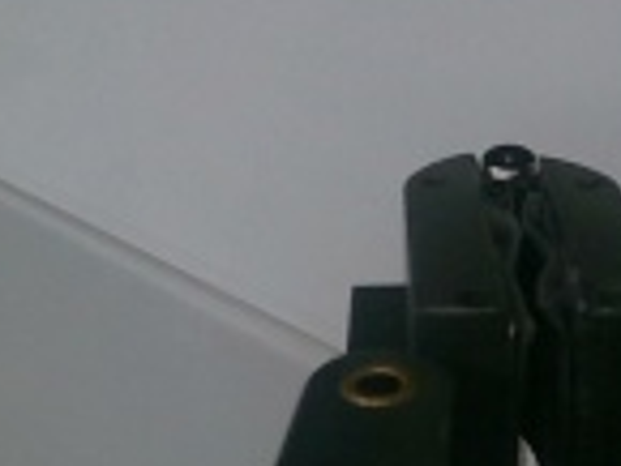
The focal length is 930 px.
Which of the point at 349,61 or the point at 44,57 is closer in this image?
the point at 349,61

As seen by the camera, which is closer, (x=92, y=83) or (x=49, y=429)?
(x=49, y=429)

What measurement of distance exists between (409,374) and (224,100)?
0.15 metres

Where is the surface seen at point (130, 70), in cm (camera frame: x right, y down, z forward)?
(-4.4, -4.0, 23.5)

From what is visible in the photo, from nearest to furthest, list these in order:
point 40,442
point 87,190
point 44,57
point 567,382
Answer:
point 567,382
point 40,442
point 87,190
point 44,57

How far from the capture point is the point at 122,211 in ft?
0.69

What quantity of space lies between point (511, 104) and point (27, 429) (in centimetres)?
11.3

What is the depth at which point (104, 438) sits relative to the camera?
0.18m

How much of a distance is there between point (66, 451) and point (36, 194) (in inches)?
2.65

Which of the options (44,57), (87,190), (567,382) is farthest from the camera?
(44,57)

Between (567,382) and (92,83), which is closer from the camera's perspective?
(567,382)

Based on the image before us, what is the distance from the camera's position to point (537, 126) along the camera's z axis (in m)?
0.18

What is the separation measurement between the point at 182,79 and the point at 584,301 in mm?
165

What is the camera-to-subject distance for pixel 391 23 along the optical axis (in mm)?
209

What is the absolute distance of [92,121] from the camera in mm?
231

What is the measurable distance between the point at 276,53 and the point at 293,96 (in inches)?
0.63

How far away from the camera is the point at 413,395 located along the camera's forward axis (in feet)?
0.23

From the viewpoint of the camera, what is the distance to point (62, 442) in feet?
0.60

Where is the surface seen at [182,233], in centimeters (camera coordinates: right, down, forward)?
(-2.6, 0.0, 19.9)

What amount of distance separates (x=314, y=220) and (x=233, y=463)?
0.162 ft

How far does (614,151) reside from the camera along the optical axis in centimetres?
16.8

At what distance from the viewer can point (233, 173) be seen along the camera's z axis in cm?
20.3

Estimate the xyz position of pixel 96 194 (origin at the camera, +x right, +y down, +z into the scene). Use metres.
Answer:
(-0.047, -0.009, 0.216)
